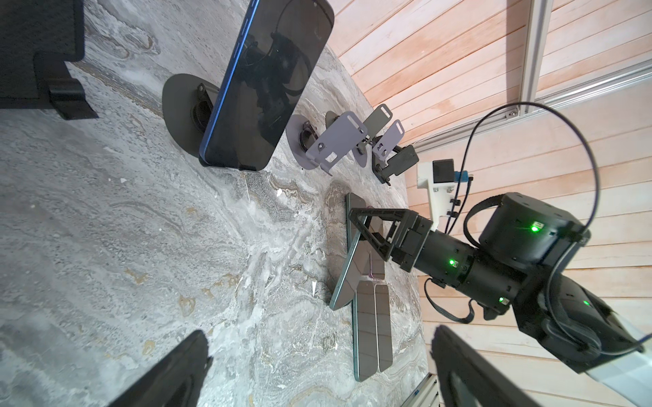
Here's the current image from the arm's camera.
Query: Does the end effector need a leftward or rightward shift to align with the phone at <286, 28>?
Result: Left
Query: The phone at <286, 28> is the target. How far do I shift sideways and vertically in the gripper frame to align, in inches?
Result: 0.9 in left, 4.8 in up
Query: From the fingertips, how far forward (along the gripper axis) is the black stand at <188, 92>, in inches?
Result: ~6.9 in
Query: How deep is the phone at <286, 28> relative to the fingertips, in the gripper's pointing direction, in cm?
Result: ~13.6 cm
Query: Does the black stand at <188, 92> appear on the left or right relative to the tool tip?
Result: Left
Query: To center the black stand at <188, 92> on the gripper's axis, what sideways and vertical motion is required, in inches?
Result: 4.9 in left, 3.2 in up
